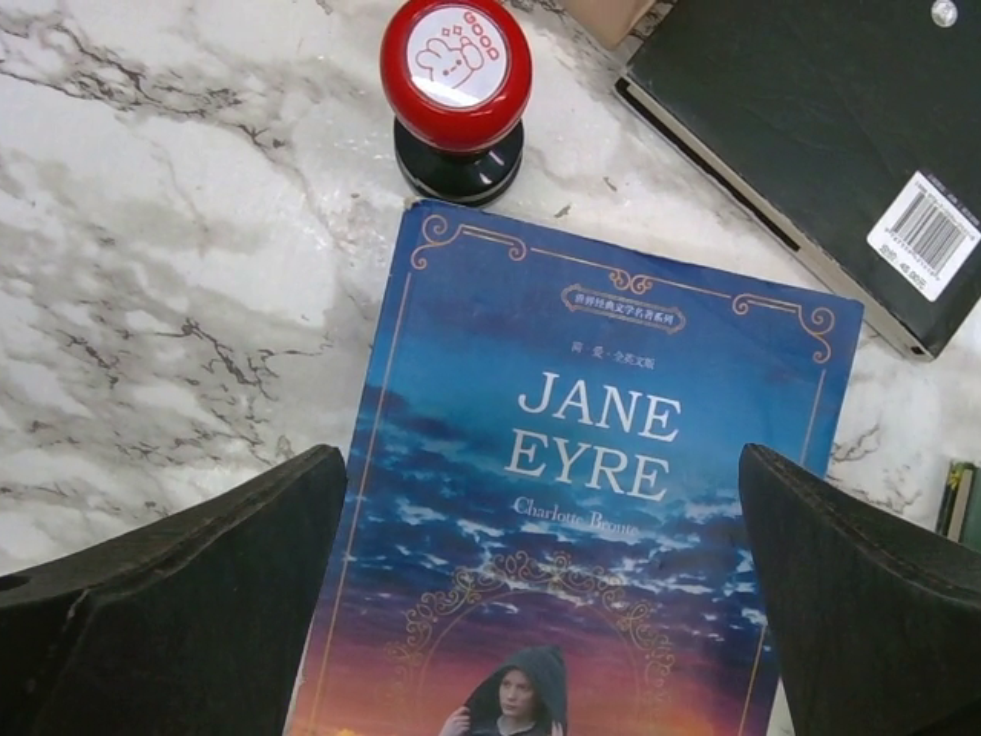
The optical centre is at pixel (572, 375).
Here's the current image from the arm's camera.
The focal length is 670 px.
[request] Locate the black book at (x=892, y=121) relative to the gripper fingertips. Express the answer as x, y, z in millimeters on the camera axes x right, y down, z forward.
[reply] (119, -107, 80)
